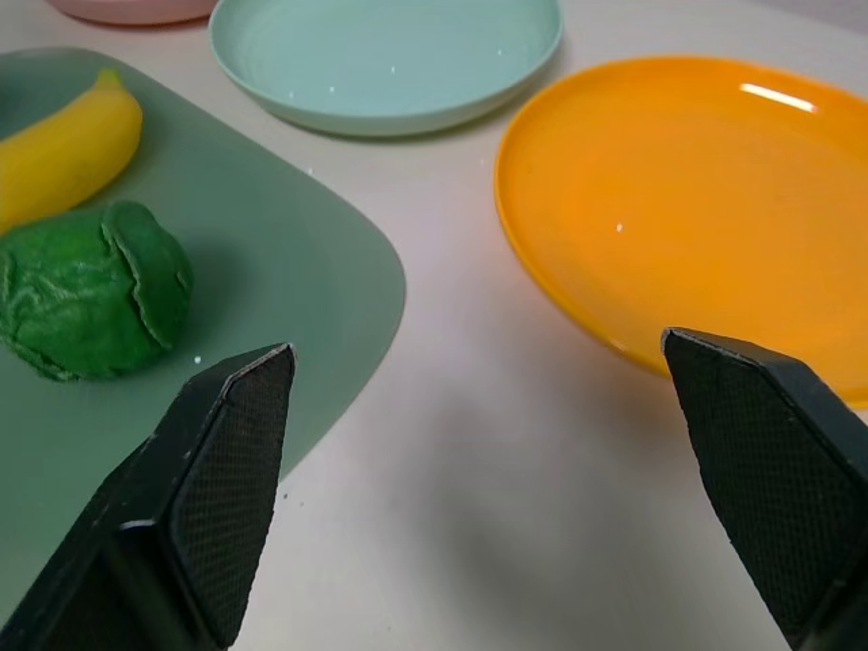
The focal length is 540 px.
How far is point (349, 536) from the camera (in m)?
0.16
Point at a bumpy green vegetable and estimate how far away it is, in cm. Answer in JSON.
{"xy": [95, 278], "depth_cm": 15.4}
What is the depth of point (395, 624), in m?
0.15
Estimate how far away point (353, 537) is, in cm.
16.0
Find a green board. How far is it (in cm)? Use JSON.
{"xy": [269, 277], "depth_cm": 21.7}
